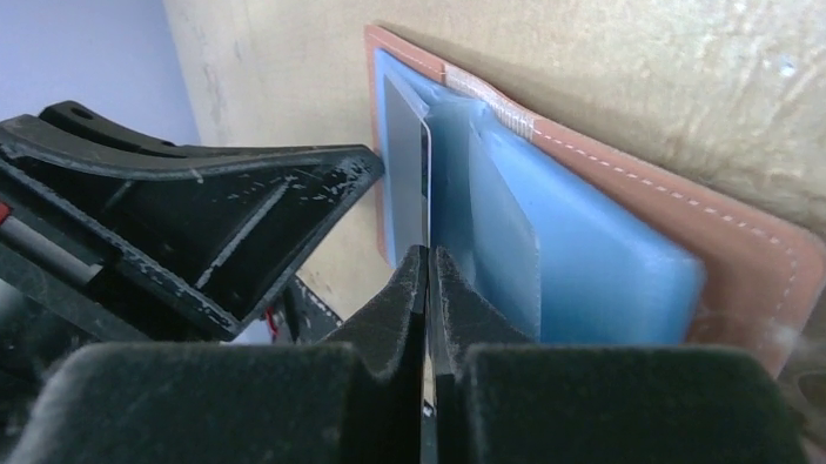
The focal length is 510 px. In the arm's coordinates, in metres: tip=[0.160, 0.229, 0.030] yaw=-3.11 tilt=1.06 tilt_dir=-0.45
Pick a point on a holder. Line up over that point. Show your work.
Holder: pixel (737, 241)
Where the gripper would land: (492, 231)
Gap right in the image ≈ 0.072 m
Gap up in the image ≈ 0.036 m
Image right, in the arm's axes = (cos(yaw), sin(yaw)) = (cos(-3.11), sin(-3.11)) = (-1.000, -0.032)
Image up, in the arm's axes = (-sin(yaw), cos(yaw)) = (0.032, -1.000)
Move = gap right × image right + gap up × image up = 0.072 × (-1.000, -0.032) + 0.036 × (0.032, -1.000) = (-0.071, -0.038) m
Target = tip + move = (0.160, 0.229) + (-0.071, -0.038) = (0.089, 0.191) m
Distance to move = √((-0.071)² + (-0.038)²) = 0.081 m
Lined up already (within 0.02 m)? 0.081 ≥ 0.02, so no
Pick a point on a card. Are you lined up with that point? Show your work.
Card: pixel (408, 170)
Where the gripper would land: (492, 231)
Gap right in the image ≈ -0.027 m
Gap up in the image ≈ 0.014 m
Image right, in the arm's axes = (cos(yaw), sin(yaw)) = (cos(-3.11), sin(-3.11)) = (-1.000, -0.032)
Image up, in the arm's axes = (-sin(yaw), cos(yaw)) = (0.032, -1.000)
Move = gap right × image right + gap up × image up = -0.027 × (-1.000, -0.032) + 0.014 × (0.032, -1.000) = (0.027, -0.013) m
Target = tip + move = (0.160, 0.229) + (0.027, -0.013) = (0.187, 0.216) m
Distance to move = √(0.027² + (-0.013)²) = 0.030 m
Lined up (within 0.02 m)? 0.030 ≥ 0.02, so no
